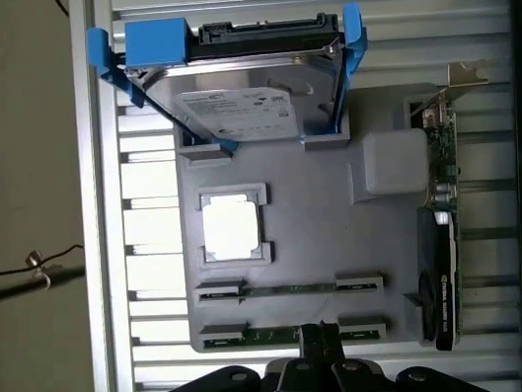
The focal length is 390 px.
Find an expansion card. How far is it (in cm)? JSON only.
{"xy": [443, 271], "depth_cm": 23.9}
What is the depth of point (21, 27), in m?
1.145
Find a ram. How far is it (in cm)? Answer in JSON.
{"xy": [270, 332], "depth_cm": 31.2}
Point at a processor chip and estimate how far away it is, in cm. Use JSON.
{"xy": [233, 229], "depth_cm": 30.4}
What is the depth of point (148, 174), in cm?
32.9
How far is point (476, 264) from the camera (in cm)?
31.6
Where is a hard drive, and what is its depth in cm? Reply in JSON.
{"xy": [242, 109], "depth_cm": 22.6}
